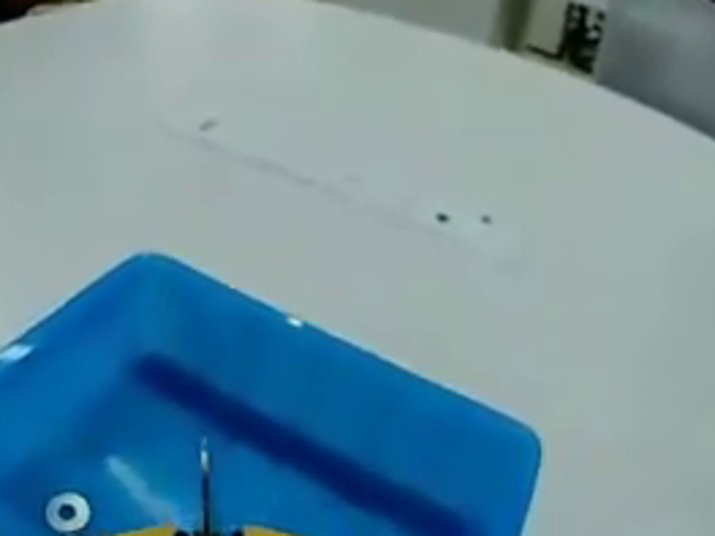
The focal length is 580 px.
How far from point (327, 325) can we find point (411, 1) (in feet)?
7.976

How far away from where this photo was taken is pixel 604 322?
33.0 centimetres

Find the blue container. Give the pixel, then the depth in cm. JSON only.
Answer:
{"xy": [373, 425], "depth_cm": 20.2}

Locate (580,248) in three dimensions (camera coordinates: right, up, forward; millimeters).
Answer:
(162, 12, 394)

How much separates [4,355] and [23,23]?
715mm

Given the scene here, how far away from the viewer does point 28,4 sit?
1496mm

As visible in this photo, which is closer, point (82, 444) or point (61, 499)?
point (61, 499)

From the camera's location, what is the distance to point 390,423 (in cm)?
19.9

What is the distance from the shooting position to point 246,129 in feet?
1.468

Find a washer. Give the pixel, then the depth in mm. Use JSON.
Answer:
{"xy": [69, 512], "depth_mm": 172}

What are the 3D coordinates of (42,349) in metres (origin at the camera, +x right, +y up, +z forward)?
(-0.106, -0.029, 0.174)

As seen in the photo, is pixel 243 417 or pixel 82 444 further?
pixel 243 417

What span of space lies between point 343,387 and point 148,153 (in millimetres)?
270

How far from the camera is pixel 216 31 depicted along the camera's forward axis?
686 mm

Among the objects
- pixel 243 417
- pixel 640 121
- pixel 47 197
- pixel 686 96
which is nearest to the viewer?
pixel 243 417

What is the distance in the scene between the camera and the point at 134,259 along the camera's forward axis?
0.686 feet

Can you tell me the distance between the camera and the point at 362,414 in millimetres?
202

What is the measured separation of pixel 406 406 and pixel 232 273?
0.143 metres

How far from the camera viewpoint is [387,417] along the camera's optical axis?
198 mm
